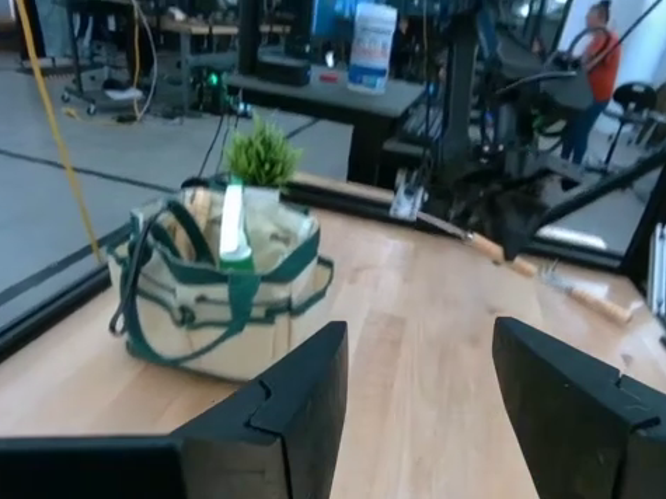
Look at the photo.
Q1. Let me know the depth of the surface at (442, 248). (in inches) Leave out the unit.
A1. 30.0

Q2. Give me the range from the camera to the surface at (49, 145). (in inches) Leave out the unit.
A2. 135.7

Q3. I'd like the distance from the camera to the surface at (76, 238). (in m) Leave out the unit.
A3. 2.336

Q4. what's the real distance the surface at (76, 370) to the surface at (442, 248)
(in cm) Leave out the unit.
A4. 54.5

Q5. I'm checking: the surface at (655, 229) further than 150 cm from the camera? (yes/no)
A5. no

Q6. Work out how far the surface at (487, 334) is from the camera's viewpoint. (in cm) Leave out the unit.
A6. 55.3

